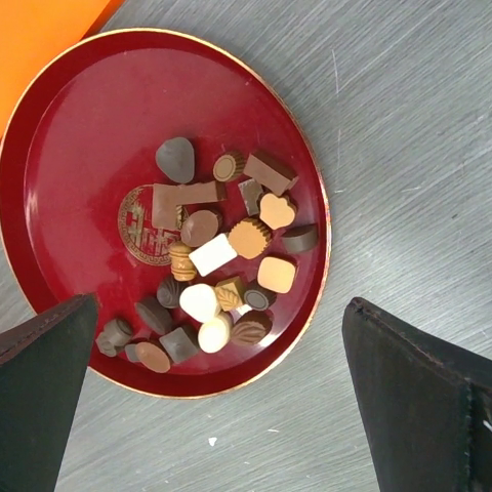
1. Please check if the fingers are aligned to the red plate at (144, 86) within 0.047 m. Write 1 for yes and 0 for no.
0
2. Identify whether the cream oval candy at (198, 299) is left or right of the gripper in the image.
left
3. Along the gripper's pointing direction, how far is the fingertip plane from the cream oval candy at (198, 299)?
0.120 m
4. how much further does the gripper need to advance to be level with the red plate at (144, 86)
0.242 m
